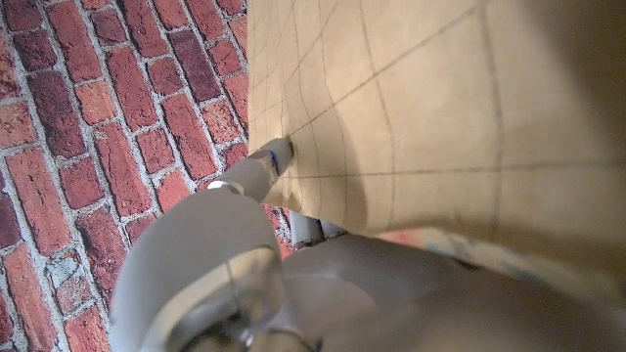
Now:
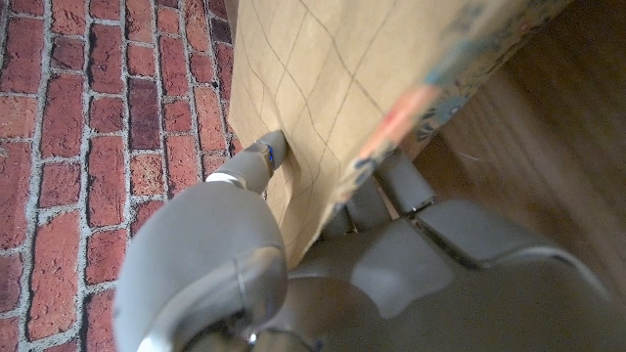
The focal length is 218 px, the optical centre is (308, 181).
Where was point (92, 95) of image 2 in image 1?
[145, 62]
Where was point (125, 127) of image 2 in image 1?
[185, 83]
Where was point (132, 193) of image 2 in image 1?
[215, 142]
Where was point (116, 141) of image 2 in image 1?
[183, 98]
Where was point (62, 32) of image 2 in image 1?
[93, 7]
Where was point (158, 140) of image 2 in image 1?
[217, 86]
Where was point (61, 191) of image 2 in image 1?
[158, 155]
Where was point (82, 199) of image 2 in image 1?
[178, 158]
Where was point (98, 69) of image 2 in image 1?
[139, 35]
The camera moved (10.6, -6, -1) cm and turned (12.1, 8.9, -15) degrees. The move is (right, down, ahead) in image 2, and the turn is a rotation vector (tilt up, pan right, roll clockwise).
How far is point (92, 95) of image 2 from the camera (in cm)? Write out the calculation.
In image 1: (145, 62)
Lens distortion: small, but non-square pixels can throw off triangulation
Depth ≈ 47.6 cm
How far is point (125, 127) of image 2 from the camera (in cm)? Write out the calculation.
In image 1: (185, 83)
Lens distortion: small, but non-square pixels can throw off triangulation
Depth ≈ 47.8 cm
